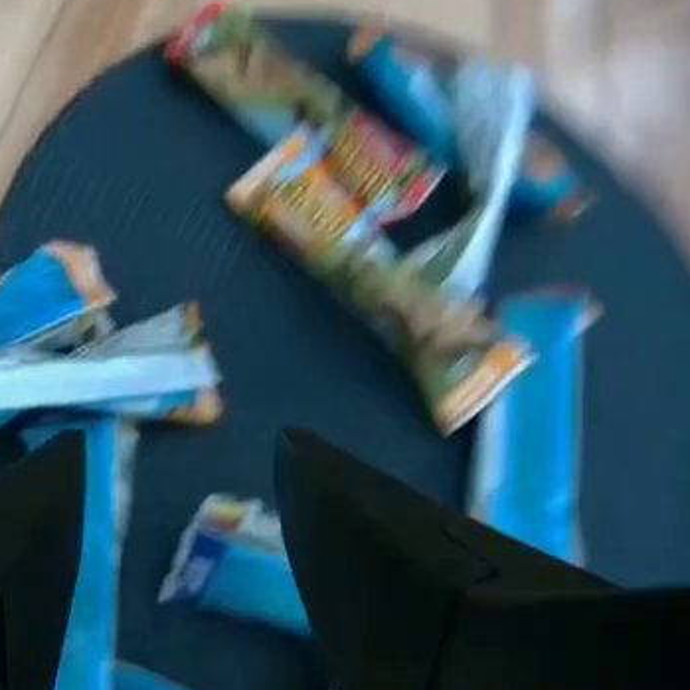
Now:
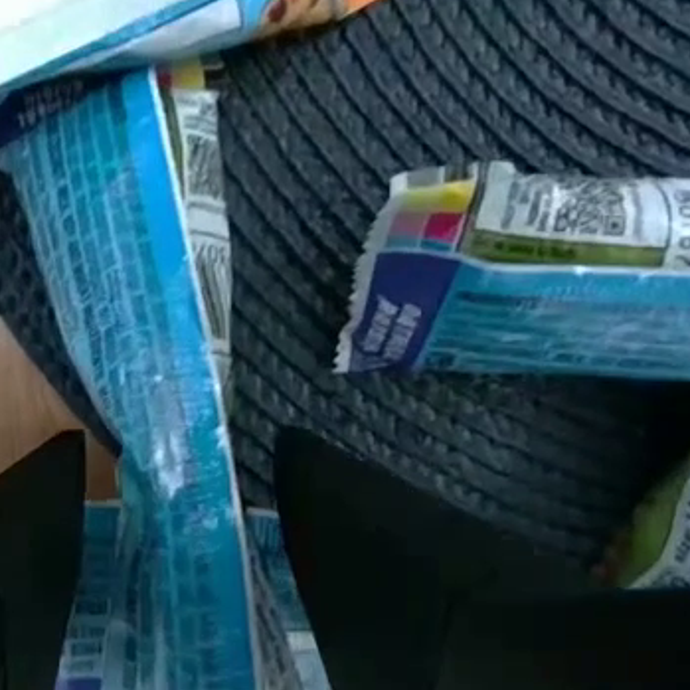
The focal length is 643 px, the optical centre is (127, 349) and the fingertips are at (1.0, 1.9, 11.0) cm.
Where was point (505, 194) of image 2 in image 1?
[252, 514]
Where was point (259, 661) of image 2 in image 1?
out of view
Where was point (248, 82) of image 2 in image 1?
[148, 439]
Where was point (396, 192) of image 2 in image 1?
[208, 501]
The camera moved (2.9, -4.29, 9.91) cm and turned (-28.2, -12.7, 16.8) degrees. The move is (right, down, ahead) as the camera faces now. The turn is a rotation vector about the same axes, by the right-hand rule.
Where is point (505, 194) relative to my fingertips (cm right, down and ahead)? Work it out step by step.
In image 1: (252, 514)
Lens distortion: small
Without the rotation = (252, 514) rotated by (28.2, 12.7, -16.8) degrees = (411, 124)
Parallax in x = 411 - 505 = -94 px
Pixels from centre = 411 - 127 = 284 px
Depth = (focal length * move right - pixels from centre * move ahead) / parallax = (643 * 2.9 - 284 * 9.91) / (-94) = (1864.7 - 2814.44) / (-94) = -949.74 / (-94) = 10.1 cm
Right of the camera = (x - centre x) * depth / focal length = (505 - 127) * 10.1 / 643 = 5.9 cm
Down from the camera = (y - centre y) * depth / focal length = (194 - 349) * 10.1 / 643 = -2.4 cm
From the fingertips = (right, down, depth) - fingertips = (5.9, -2.4, 10.1) - (1.0, 1.9, 11.0) = (4.9, -4.3, -0.9) cm
Between the fingers? no
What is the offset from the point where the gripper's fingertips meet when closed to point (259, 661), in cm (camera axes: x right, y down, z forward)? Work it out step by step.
In image 1: out of view, so can't triangulate
Depth by eye: about 10.5 cm
Right of the camera = (x - centre x) * depth / focal length = (259 - 127) * 10.5 / 643 = 2.2 cm
Down from the camera = (y - centre y) * depth / focal length = (661 - 349) * 10.5 / 643 = 5.1 cm
From the fingertips = (right, down, depth) - fingertips = (2.2, 5.1, 10.5) - (1.0, 1.9, 11.0) = (1.2, 3.2, -0.5) cm
Between the fingers? no
